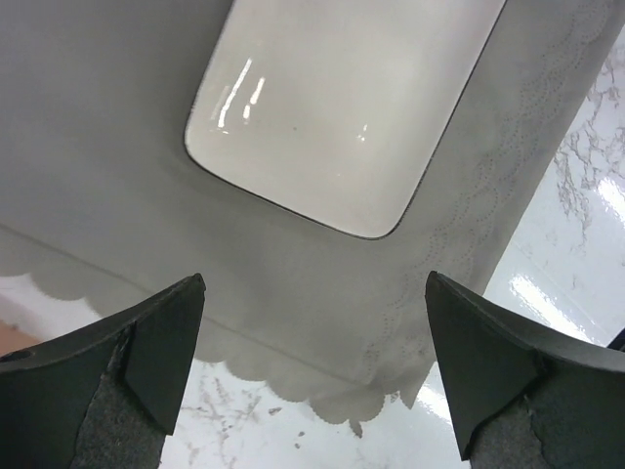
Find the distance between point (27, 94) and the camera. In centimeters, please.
24.0 centimeters
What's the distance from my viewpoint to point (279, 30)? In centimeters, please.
24.7 centimeters
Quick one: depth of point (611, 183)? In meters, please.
0.327 meters
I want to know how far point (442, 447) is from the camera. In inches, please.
14.0 inches
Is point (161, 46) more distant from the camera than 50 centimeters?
no
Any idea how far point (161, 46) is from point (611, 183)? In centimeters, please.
37.2 centimeters
